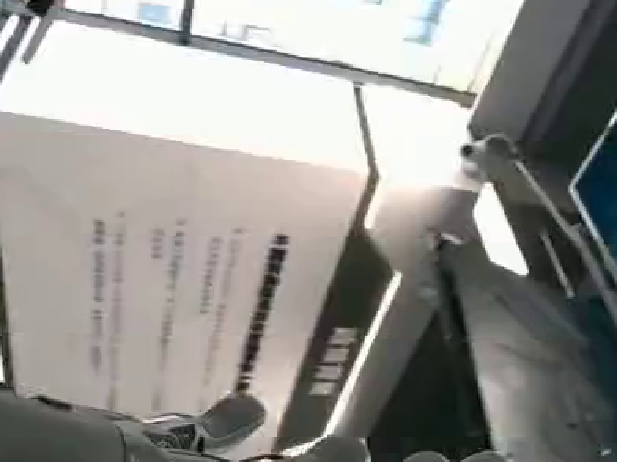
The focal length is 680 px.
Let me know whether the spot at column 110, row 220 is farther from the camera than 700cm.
No
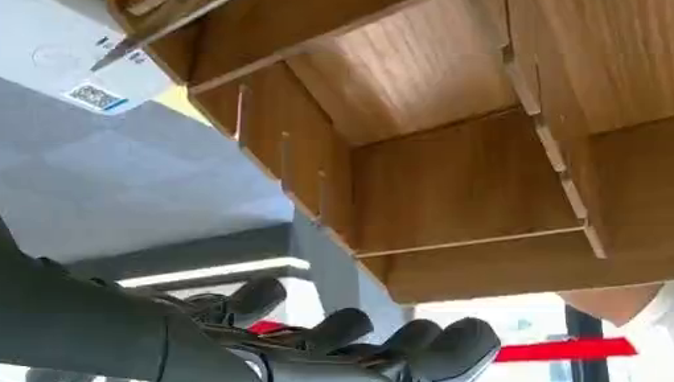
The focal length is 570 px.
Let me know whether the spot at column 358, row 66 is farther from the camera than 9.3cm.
Yes
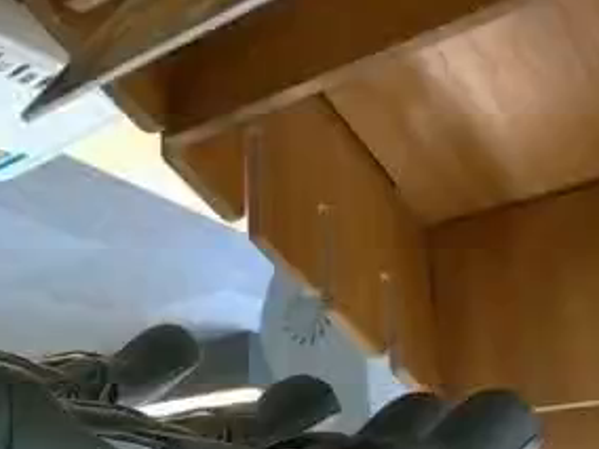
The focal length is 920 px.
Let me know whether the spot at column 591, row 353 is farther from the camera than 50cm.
No
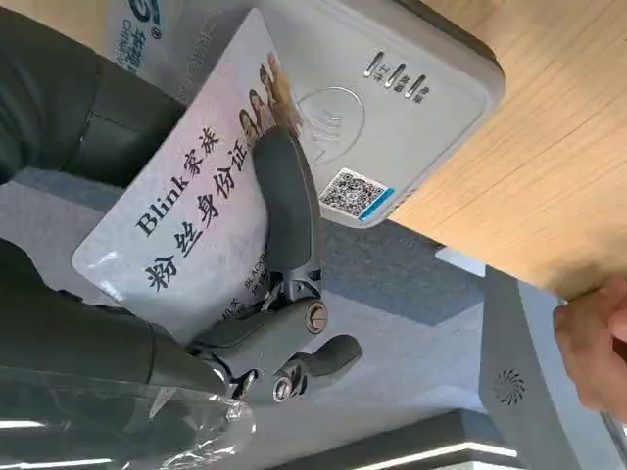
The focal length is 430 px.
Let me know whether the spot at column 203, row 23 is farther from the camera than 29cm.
No
